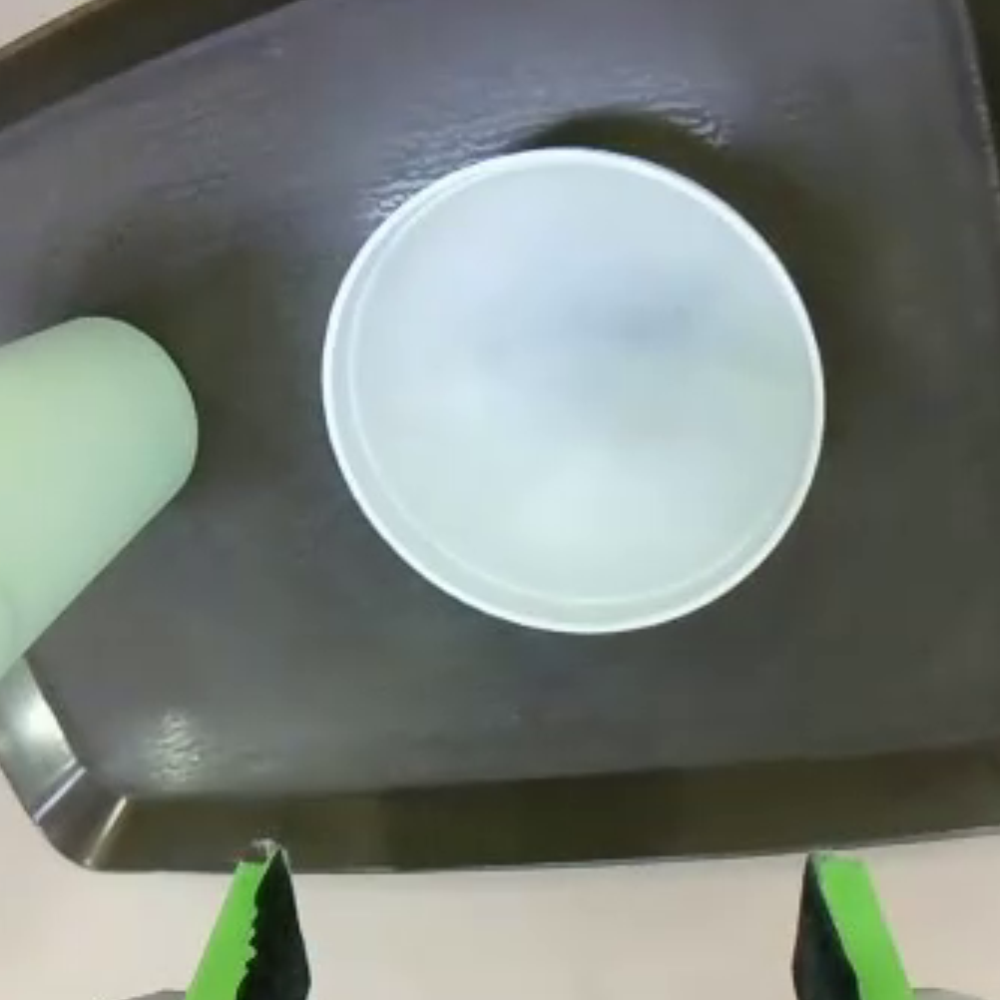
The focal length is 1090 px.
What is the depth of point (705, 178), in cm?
25.6
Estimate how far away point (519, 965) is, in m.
0.417
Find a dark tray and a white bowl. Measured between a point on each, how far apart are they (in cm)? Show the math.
Dark tray: pixel (178, 160), depth ~ 28.0 cm
White bowl: pixel (576, 405), depth ~ 28.5 cm
Offset in the image plane ~ 13.5 cm
Depth offset = 28.5 - 28.0 = 0.5 cm
Total distance = sqrt(offset in the image plane**2 + depth offset**2) = sqrt(13.5**2 + 0.5**2) = 13.5 cm
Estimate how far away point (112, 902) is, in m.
0.459
